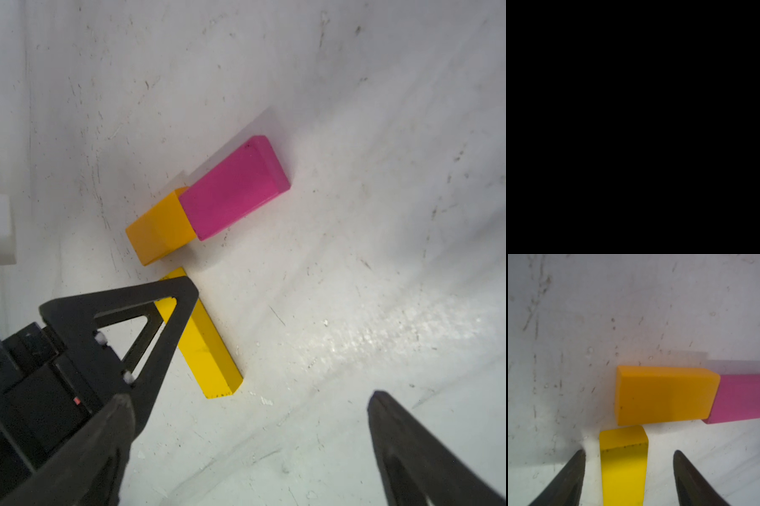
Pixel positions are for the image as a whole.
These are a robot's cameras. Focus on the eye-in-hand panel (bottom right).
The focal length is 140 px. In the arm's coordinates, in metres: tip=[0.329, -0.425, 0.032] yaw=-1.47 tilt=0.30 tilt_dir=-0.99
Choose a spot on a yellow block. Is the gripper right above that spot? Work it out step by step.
Yellow block: pixel (623, 472)
Going straight down, the gripper lands at: (631, 458)
Gap right in the picture ≈ -0.006 m
Gap up in the picture ≈ -0.002 m
Picture right, in the arm's axes = (cos(yaw), sin(yaw)) = (cos(-1.47), sin(-1.47)) = (0.101, -0.995)
Picture up, in the arm's axes = (-sin(yaw), cos(yaw)) = (0.995, 0.101)
Move = gap right × picture right + gap up × picture up = -0.006 × (0.101, -0.995) + (-0.002) × (0.995, 0.101) = (-0.003, 0.006) m
Goal = tip + move = (0.329, -0.425) + (-0.003, 0.006) = (0.326, -0.419) m
Length of the move = √((-0.003)² + 0.006²) = 0.007 m
Lined up (within 0.02 m)? 0.007 < 0.02, so yes
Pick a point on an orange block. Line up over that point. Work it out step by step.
Orange block: pixel (663, 396)
Going straight down, the gripper lands at: (631, 458)
Gap right in the picture ≈ 0.017 m
Gap up in the picture ≈ 0.045 m
Picture right, in the arm's axes = (cos(yaw), sin(yaw)) = (cos(-1.47), sin(-1.47)) = (0.101, -0.995)
Picture up, in the arm's axes = (-sin(yaw), cos(yaw)) = (0.995, 0.101)
Move = gap right × picture right + gap up × picture up = 0.017 × (0.101, -0.995) + 0.045 × (0.995, 0.101) = (0.046, -0.012) m
Goal = tip + move = (0.329, -0.425) + (0.046, -0.012) = (0.375, -0.437) m
Length of the move = √(0.046² + (-0.012)²) = 0.048 m
Lined up to begin with (within 0.02 m)? 0.048 ≥ 0.02, so no
